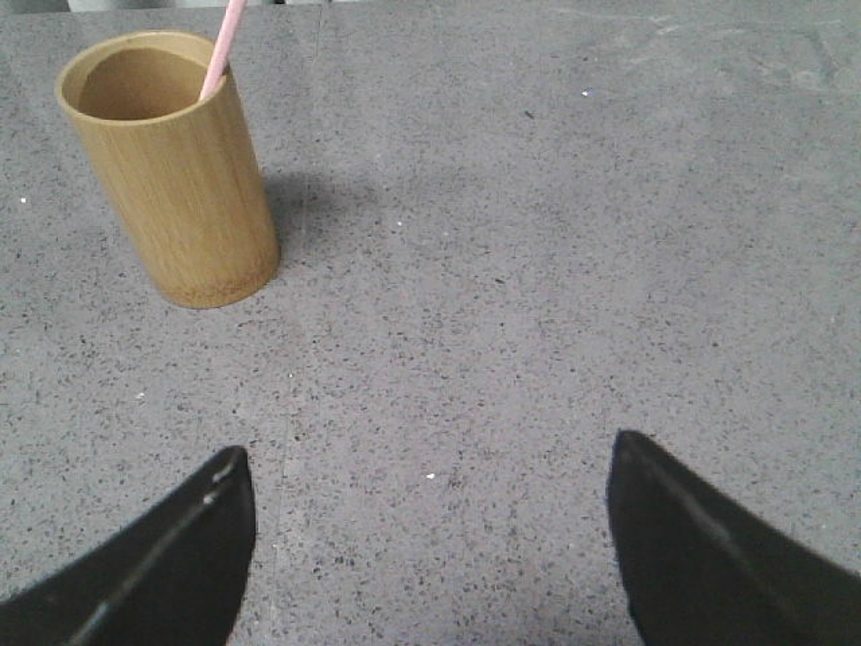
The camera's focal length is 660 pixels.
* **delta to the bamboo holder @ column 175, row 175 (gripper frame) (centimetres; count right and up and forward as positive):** [-12.2, 1.9, 21.4]
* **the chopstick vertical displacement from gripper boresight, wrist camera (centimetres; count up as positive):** 7.5
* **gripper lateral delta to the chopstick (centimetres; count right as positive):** -9.6
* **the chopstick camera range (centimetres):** 30.2
